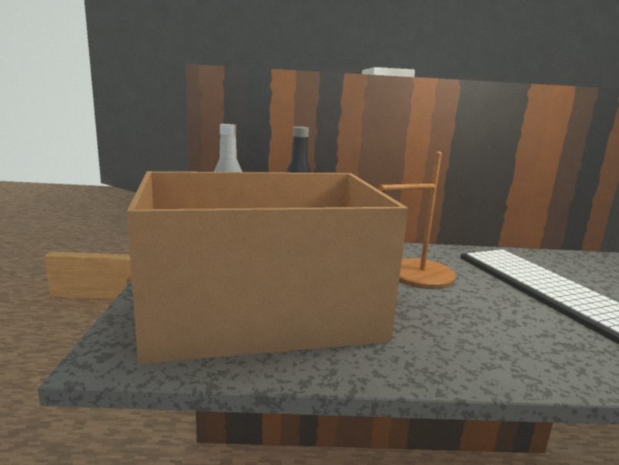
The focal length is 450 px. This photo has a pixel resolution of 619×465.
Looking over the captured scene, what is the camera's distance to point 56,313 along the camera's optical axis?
2507 mm

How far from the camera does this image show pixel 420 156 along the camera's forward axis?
135.7 centimetres

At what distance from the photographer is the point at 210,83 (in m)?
1.28

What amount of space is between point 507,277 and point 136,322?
2.444ft

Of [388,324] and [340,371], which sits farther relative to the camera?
[388,324]

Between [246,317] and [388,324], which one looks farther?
[388,324]

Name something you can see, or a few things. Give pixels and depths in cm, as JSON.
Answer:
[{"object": "keyboard", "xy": [551, 291], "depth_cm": 90.2}]

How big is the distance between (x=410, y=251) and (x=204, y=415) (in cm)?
101.2

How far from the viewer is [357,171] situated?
1.37 metres

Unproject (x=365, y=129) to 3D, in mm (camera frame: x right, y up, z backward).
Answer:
(165, 301, -1330)

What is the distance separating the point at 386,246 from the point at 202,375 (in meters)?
0.31

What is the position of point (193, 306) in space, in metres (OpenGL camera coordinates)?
(-0.160, -0.102, -0.622)

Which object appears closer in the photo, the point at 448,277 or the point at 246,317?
the point at 246,317

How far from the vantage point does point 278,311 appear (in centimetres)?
65.6

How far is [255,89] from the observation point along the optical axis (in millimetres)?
1289

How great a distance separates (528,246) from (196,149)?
1.08 metres

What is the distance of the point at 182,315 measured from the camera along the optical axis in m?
0.62

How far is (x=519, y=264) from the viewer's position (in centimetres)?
103.3
